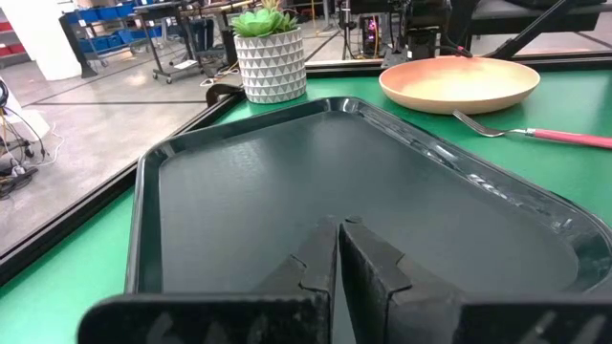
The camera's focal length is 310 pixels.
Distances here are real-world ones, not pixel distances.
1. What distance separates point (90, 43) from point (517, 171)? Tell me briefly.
Just about 662.2cm.
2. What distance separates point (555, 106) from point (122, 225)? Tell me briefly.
Just about 64.9cm.
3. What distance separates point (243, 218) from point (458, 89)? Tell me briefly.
Just about 49.3cm.
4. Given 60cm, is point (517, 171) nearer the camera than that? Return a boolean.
true
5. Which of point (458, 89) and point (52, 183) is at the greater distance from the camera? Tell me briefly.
My answer is point (52, 183).
